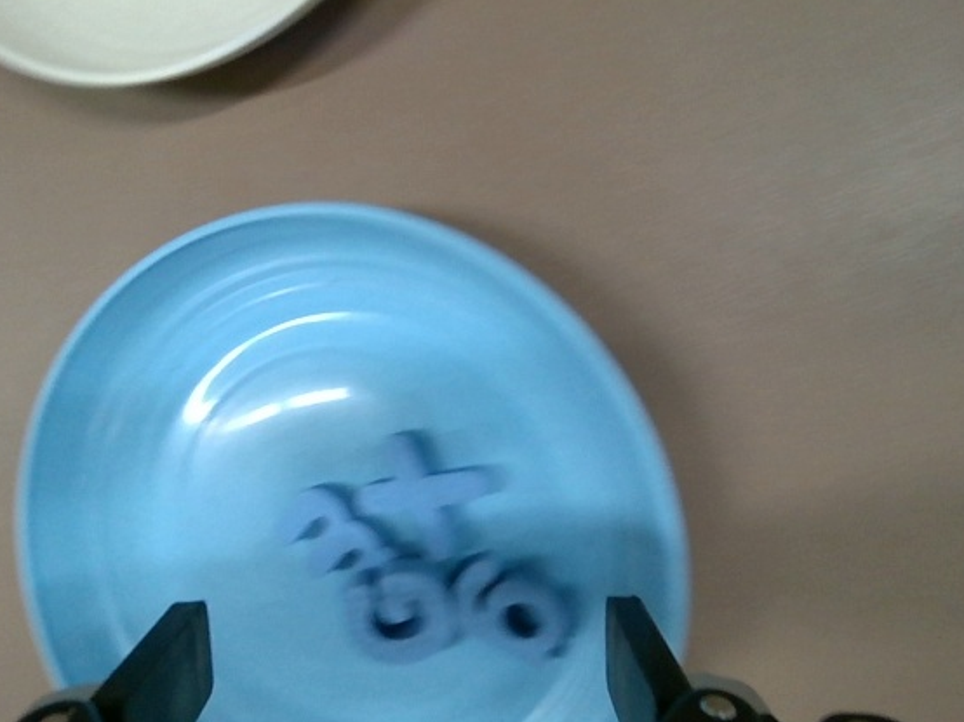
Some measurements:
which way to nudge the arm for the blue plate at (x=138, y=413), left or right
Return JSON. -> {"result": "left"}
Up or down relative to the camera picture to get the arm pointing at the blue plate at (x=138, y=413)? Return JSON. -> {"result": "up"}
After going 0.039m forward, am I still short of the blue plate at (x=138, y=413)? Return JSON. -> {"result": true}
